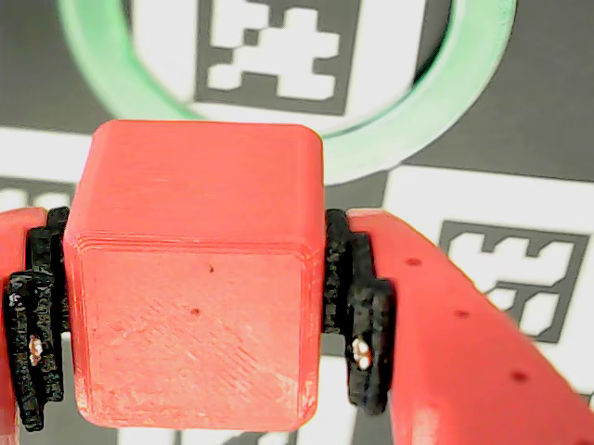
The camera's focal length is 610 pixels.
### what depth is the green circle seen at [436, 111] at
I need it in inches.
10.7

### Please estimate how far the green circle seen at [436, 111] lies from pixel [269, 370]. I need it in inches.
7.6

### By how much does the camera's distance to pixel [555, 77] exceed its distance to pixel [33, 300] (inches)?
6.5

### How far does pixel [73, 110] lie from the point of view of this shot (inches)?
11.2

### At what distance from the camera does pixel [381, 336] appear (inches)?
3.6

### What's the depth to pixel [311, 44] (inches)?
10.6

